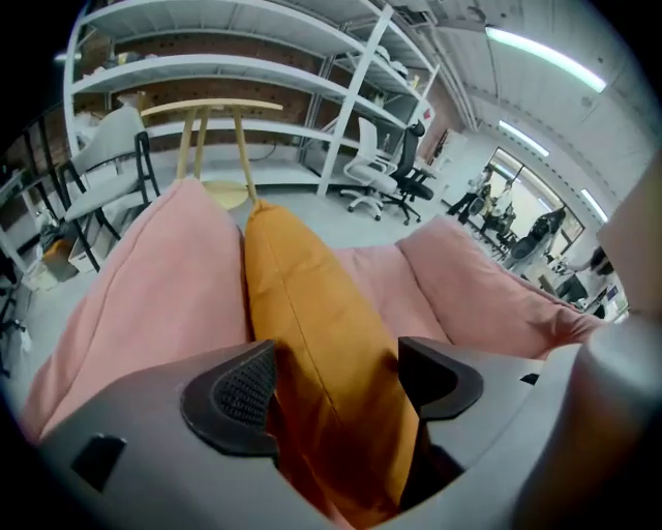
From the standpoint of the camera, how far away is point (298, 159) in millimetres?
1694

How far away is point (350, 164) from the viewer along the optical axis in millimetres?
1337

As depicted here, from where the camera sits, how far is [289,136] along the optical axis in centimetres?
149.0

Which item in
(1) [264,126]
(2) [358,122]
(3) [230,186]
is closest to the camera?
(3) [230,186]

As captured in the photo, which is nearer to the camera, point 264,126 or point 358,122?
point 264,126

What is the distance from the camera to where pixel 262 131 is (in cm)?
130.4

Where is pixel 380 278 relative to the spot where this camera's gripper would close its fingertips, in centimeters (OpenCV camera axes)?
(10.7, -1.8, 27.4)

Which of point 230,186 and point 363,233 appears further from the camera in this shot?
point 363,233

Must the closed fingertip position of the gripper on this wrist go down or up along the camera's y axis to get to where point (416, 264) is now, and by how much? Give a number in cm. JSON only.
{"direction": "up", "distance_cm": 5.5}

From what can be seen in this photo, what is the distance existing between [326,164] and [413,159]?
117.1cm

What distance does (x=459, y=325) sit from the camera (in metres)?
0.278

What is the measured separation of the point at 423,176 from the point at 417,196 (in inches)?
19.20

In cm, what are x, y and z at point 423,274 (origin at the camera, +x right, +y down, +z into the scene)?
(22.5, 2.5, 36.5)

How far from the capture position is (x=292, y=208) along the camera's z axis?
4.271ft

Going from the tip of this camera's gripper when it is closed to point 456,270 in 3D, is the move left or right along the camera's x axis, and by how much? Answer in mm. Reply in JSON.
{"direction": "right", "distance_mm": 270}

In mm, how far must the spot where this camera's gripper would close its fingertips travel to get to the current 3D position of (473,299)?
328

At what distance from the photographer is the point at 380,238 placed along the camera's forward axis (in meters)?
1.415

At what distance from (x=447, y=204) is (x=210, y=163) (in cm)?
568.9

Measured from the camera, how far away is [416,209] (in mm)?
2434

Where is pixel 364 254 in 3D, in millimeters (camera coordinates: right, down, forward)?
(84, -30, 431)

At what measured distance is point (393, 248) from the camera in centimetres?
44.3

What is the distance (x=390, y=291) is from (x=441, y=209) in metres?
4.122

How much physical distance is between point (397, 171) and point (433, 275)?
1.786m

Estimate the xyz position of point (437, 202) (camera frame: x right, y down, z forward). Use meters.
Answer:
(2.842, -1.735, 3.725)

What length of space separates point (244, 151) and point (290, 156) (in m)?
1.280

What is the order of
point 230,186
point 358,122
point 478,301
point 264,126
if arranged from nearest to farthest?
point 478,301, point 230,186, point 264,126, point 358,122

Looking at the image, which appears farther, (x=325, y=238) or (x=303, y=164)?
(x=303, y=164)
